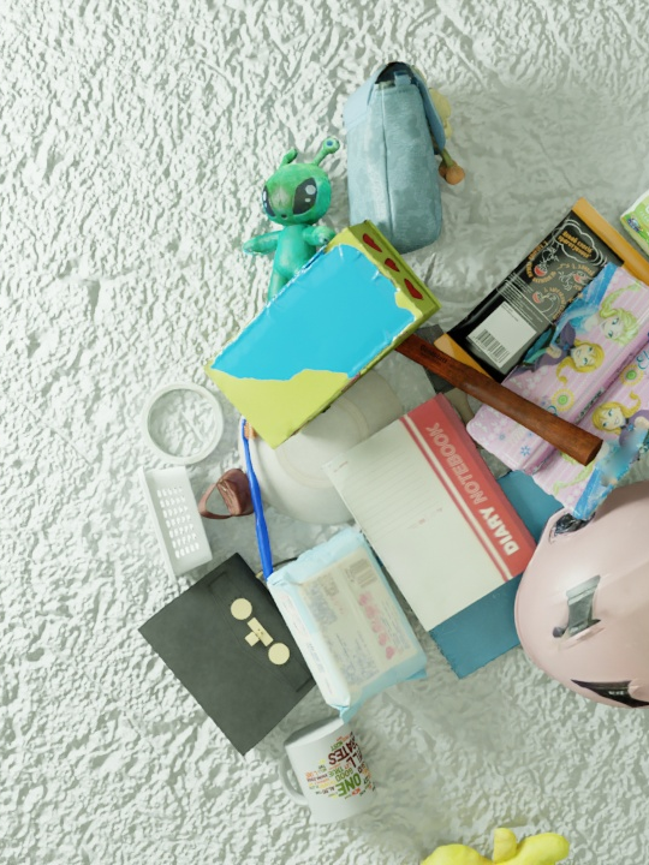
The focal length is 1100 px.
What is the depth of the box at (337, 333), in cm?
111.4
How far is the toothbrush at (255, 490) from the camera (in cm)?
119.7
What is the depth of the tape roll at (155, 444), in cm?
122.5
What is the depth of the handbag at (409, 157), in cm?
114.7
